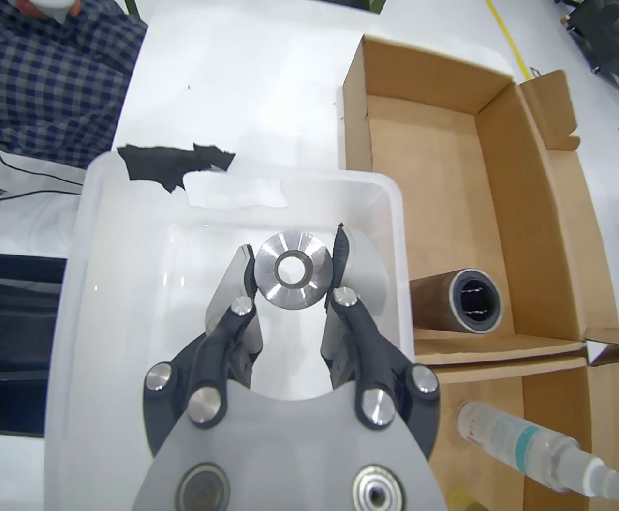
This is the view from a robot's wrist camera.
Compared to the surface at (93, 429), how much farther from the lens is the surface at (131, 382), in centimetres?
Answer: Roughly 5.1 centimetres farther from the camera.
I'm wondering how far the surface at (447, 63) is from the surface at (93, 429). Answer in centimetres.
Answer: roughly 46.3 centimetres
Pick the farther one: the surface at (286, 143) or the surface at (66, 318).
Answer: It would be the surface at (286, 143).
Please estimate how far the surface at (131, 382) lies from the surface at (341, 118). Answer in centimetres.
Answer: 34.5 centimetres
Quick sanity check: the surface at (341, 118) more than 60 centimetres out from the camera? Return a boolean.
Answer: False
